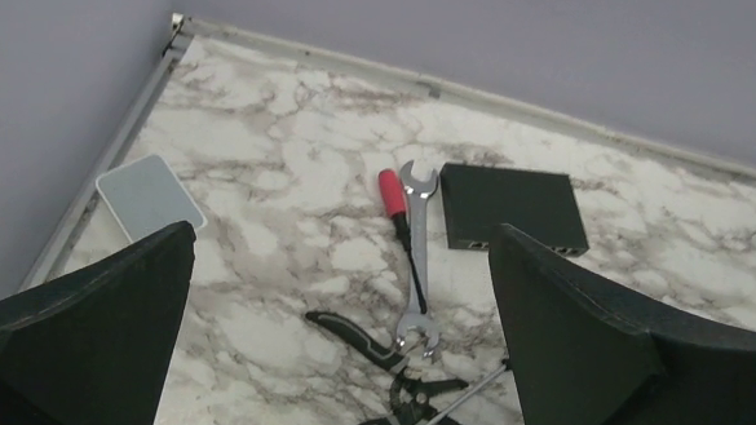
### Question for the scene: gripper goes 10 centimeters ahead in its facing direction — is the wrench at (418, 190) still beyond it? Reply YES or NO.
YES

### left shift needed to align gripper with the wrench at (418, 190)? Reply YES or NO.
NO

